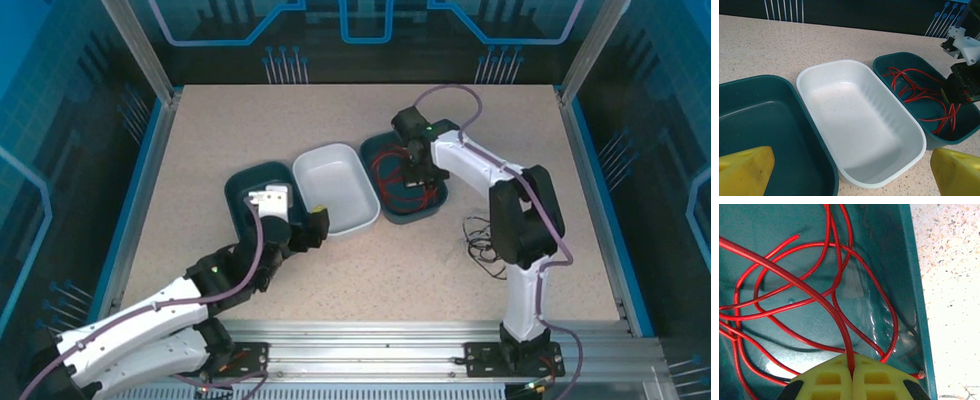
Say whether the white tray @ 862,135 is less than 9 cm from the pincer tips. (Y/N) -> N
